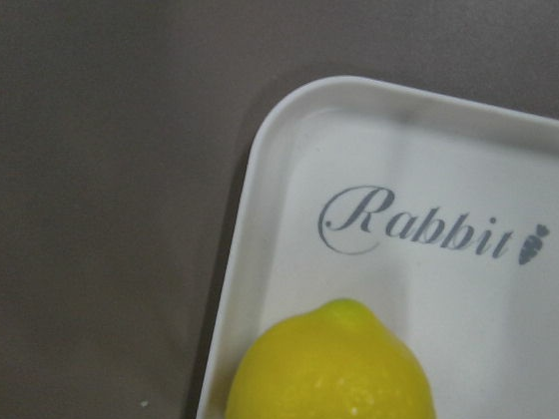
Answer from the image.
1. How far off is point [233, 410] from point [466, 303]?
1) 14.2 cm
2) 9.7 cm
2)
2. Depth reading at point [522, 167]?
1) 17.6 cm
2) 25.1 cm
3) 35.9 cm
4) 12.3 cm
1)
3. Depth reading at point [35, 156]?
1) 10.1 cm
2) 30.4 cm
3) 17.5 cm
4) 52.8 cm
3)
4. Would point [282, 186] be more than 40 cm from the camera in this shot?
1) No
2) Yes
1)
